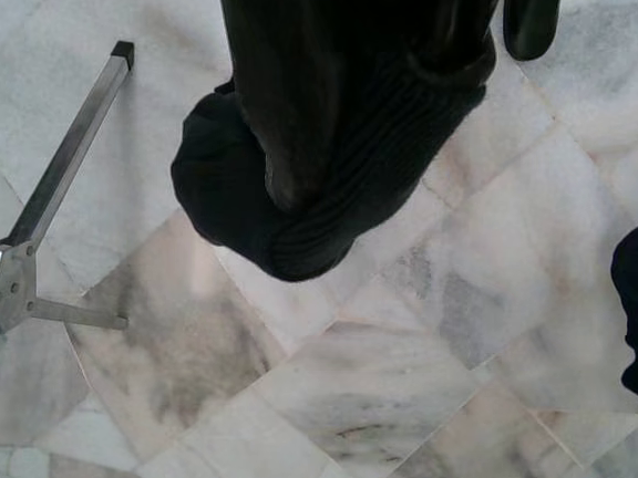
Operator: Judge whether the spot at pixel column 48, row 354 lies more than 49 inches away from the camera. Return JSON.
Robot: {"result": false}
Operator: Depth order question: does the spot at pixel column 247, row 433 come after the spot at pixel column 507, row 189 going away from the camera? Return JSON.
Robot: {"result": true}
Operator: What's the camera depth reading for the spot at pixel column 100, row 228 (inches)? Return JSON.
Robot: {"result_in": 26.7}
